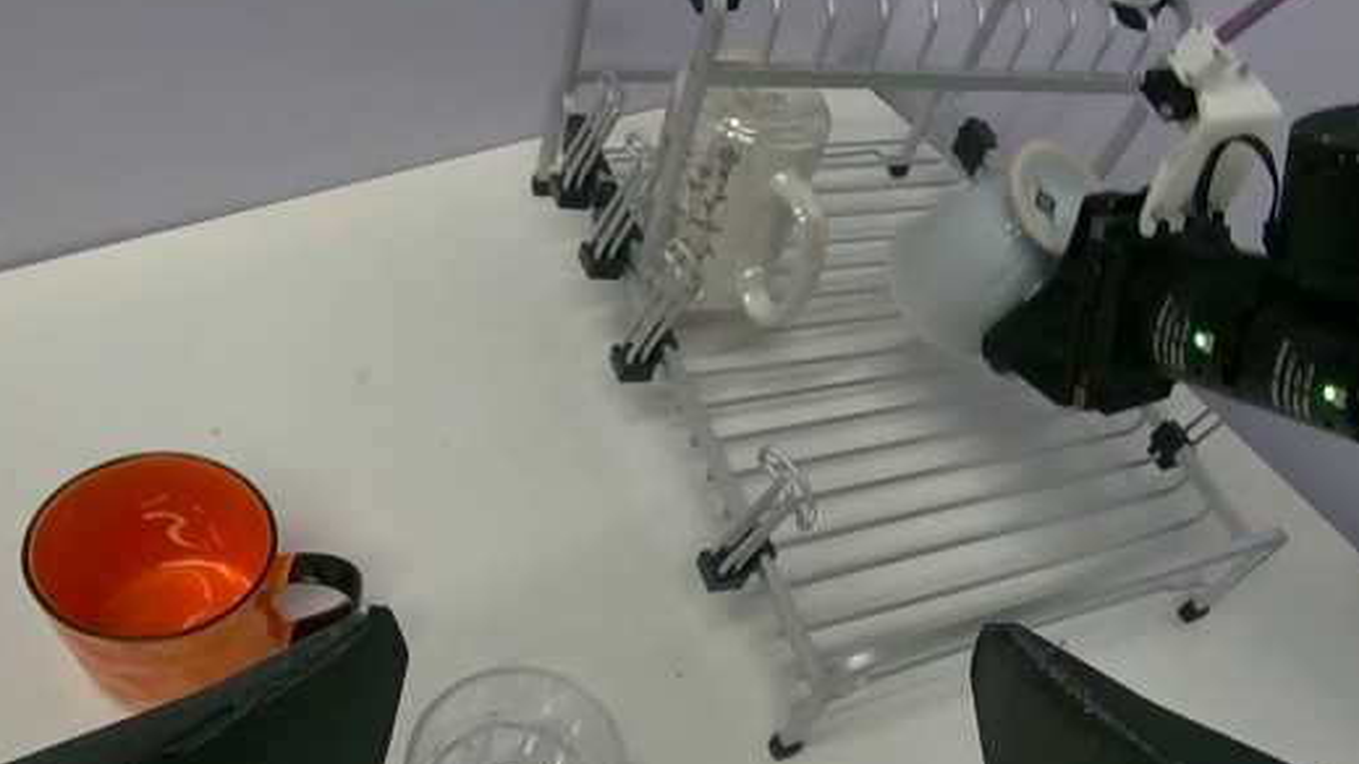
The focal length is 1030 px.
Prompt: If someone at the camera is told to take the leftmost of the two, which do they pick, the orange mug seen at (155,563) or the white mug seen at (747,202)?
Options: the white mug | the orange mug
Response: the orange mug

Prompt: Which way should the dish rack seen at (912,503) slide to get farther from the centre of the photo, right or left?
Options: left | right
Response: right

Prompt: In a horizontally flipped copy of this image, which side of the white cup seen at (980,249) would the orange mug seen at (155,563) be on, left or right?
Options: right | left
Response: right

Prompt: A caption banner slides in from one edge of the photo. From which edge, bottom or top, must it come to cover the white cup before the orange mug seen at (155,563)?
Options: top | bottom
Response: top

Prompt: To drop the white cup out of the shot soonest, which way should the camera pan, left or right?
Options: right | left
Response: left

